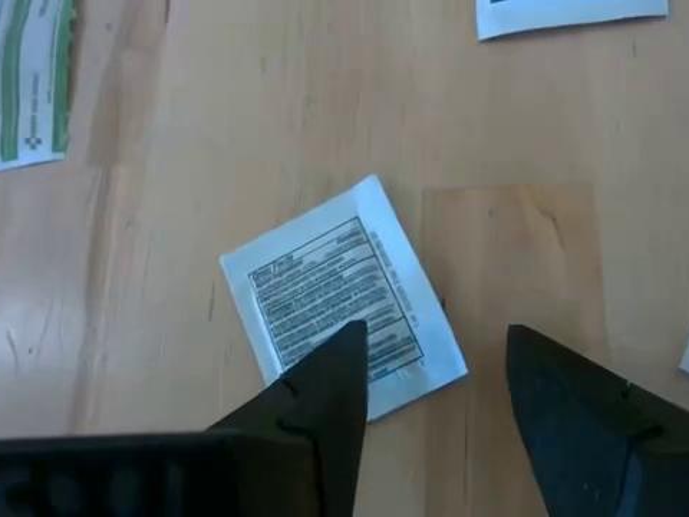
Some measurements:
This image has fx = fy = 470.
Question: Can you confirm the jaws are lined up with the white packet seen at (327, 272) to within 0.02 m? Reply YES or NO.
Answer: NO

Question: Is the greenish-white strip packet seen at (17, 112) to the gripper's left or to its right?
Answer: For the greenish-white strip packet seen at (17, 112), it's left.

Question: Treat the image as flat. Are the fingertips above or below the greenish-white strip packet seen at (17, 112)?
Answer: In the image, the fingertips are below the greenish-white strip packet seen at (17, 112).

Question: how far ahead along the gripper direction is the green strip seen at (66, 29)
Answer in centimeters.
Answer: Looks like 8.5 cm.

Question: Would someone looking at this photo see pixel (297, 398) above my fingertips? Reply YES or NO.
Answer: NO.

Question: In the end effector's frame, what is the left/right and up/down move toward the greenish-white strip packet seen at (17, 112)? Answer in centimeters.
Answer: To center the greenish-white strip packet seen at (17, 112) on the tool axis, the gripper moves 14.3 cm left and 5.0 cm up.

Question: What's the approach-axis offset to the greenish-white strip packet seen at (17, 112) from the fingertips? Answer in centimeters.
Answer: I'd say 7.0 cm.

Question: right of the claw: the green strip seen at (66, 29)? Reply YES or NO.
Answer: NO

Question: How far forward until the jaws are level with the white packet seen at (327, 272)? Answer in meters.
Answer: I'd say 0.018 m.

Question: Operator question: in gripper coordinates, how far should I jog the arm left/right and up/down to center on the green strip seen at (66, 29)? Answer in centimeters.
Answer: The sideways and vertical offset from the gripper's axis to the green strip seen at (66, 29) is 12.9 cm left and 7.7 cm up.

